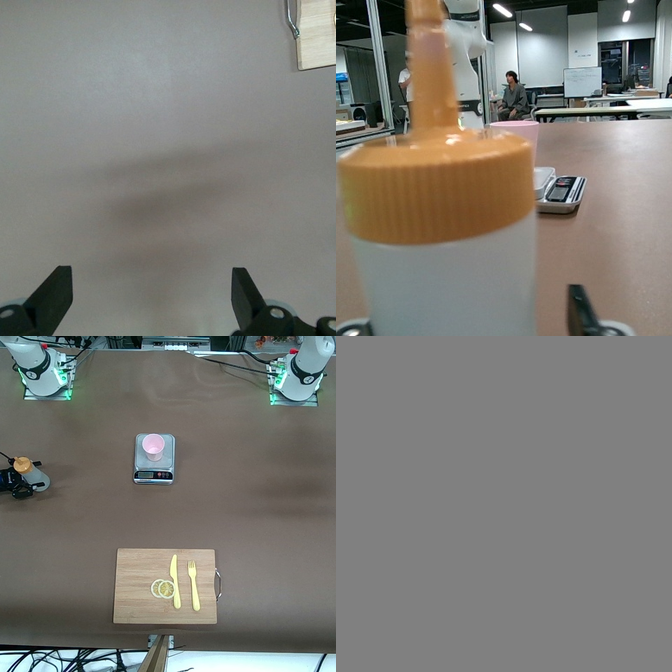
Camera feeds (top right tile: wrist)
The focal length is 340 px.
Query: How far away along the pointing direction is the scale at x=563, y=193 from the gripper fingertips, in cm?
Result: 33.3 centimeters
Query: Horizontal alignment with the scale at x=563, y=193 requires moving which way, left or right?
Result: right
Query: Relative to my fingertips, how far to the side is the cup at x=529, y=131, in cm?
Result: right by 3.4 centimeters
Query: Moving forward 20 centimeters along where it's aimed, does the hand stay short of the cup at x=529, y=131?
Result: yes
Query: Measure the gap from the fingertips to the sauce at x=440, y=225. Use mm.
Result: 92 millimeters
